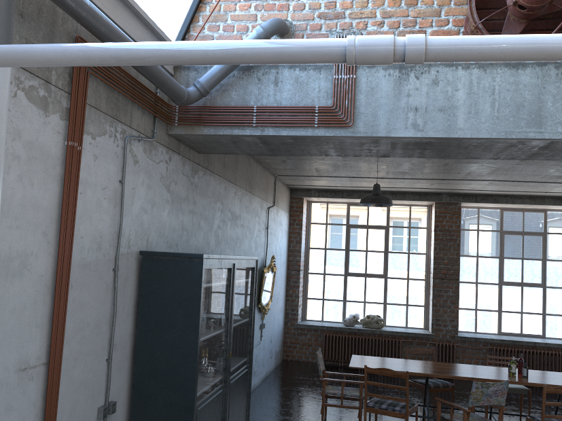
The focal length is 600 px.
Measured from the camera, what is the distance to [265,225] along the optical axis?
11.0 metres

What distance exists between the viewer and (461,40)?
7.21 ft

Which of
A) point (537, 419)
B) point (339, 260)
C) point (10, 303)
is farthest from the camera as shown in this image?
point (339, 260)

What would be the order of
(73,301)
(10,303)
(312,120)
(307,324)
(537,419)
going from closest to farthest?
(10,303) < (73,301) < (312,120) < (537,419) < (307,324)

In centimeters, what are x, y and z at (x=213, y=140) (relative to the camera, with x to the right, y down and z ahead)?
(-67, -70, 595)

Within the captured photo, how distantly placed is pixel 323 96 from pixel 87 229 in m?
2.48

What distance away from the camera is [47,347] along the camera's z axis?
3.77 metres

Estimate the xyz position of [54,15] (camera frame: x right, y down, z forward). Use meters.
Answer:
(-1.41, -1.22, 3.70)

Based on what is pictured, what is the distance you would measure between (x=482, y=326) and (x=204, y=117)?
33.9 ft

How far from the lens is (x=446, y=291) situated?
13.3 meters

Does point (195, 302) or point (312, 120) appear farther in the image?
point (312, 120)

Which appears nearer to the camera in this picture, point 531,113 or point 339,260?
point 531,113

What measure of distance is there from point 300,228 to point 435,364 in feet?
18.7

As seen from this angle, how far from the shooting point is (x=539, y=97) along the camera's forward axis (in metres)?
5.23

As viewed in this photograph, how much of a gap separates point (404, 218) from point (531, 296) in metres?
3.27

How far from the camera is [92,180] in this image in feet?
14.1

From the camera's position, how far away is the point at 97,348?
4471mm

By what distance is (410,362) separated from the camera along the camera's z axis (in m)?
8.75

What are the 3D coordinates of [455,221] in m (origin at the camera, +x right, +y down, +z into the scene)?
(3.82, 0.24, 13.35)

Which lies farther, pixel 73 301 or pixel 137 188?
pixel 137 188

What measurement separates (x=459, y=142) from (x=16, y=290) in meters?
3.94

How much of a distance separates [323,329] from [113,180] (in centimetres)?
969

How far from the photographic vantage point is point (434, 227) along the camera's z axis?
1341 centimetres
